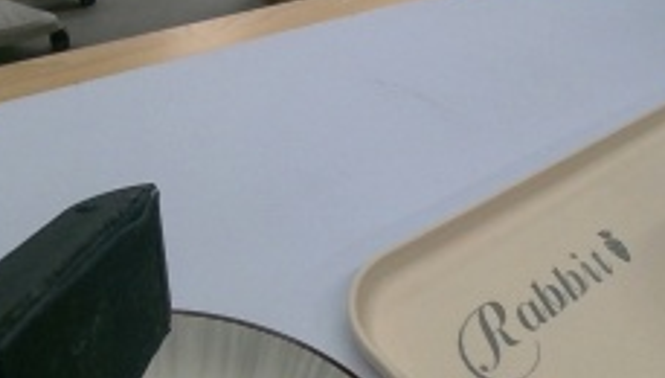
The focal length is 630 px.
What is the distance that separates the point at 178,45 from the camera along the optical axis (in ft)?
1.530

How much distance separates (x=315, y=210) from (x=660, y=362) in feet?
0.496

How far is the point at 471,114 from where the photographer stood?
354 millimetres

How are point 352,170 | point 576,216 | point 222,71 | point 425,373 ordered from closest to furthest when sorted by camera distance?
1. point 425,373
2. point 576,216
3. point 352,170
4. point 222,71

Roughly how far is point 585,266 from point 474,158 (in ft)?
0.288

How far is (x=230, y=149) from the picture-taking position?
12.79 inches

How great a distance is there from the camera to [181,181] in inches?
11.89

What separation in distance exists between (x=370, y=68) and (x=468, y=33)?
0.316 feet

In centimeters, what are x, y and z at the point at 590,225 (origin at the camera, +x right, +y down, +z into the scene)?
(11.6, 1.6, 27.3)

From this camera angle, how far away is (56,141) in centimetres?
33.0

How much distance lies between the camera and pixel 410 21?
46.2cm

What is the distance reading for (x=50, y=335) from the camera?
68 mm

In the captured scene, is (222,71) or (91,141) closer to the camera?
(91,141)

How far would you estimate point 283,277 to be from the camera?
0.826 ft

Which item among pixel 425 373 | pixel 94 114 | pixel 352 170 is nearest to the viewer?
pixel 425 373

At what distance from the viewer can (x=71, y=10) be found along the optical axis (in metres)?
1.858

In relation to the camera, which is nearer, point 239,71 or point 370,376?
point 370,376

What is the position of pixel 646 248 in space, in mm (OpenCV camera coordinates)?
(135, 26, 261)

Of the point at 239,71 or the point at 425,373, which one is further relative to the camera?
the point at 239,71

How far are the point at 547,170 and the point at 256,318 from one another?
0.151 metres

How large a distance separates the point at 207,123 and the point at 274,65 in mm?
79

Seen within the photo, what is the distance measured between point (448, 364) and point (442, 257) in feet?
0.175

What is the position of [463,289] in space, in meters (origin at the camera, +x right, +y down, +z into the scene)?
(0.051, 0.039, 0.243)
